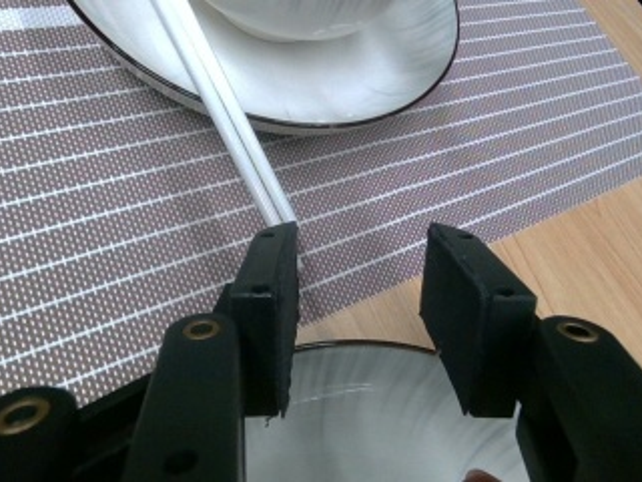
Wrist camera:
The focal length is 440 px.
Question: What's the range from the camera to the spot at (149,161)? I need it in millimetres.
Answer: About 165 mm

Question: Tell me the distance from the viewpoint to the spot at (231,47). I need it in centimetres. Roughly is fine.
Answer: About 19 cm

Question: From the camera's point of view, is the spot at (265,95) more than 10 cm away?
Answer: Yes

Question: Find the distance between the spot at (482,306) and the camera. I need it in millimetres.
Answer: About 73 mm

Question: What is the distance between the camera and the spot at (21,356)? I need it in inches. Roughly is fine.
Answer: About 5 in

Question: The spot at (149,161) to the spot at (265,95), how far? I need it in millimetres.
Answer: About 56 mm

